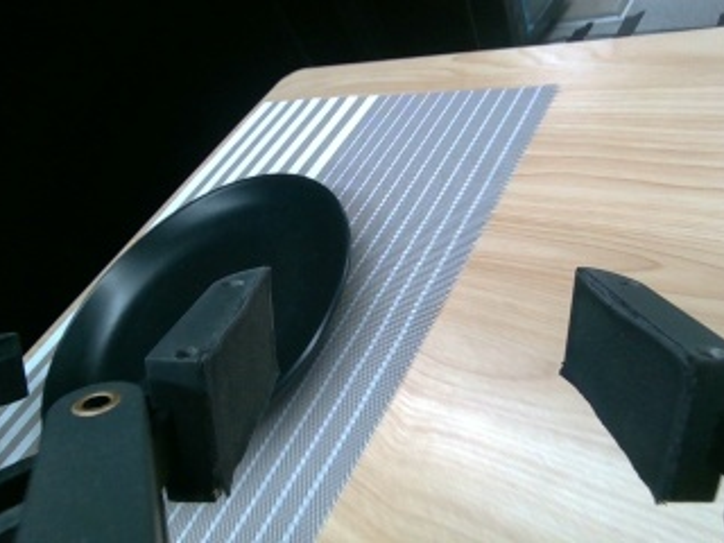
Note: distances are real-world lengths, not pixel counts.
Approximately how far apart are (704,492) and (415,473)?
0.461ft

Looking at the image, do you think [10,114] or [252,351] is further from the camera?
[10,114]

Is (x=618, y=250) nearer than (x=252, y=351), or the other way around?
(x=252, y=351)

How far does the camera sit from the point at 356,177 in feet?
1.15

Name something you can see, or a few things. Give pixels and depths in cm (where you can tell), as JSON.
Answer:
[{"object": "placemat", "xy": [435, 179], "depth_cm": 31.0}, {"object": "plate", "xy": [243, 261]}]

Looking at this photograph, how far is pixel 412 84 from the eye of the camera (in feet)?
1.31

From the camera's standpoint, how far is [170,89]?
3.498 feet

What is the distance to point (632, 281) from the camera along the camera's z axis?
91 mm

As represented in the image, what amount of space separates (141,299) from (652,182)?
1.070ft

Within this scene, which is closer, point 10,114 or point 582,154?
point 582,154

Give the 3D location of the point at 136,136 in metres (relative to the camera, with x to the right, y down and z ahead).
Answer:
(-0.464, -0.278, 1.030)

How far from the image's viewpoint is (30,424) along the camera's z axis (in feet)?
1.09

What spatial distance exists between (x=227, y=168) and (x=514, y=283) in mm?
303

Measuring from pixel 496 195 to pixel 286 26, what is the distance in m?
1.16

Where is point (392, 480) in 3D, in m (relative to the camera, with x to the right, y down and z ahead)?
(0.013, 0.086, 0.201)

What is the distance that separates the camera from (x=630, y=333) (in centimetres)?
7.9

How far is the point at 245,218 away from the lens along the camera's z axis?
0.35 meters

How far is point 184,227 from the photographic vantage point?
0.37 meters
